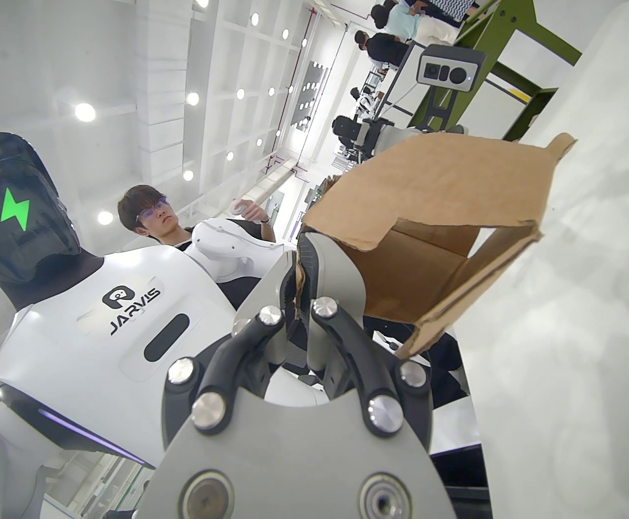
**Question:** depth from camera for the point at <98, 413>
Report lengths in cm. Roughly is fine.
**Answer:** I'd estimate 24 cm.

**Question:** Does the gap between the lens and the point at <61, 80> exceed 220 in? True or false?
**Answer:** false

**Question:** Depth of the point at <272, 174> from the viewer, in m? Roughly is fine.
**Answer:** Roughly 6.15 m.

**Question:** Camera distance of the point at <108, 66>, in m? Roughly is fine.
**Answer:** Estimated at 2.77 m.

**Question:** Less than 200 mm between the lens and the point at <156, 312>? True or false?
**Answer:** false

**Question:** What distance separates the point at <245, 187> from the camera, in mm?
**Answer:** Roughly 6058 mm from the viewpoint.

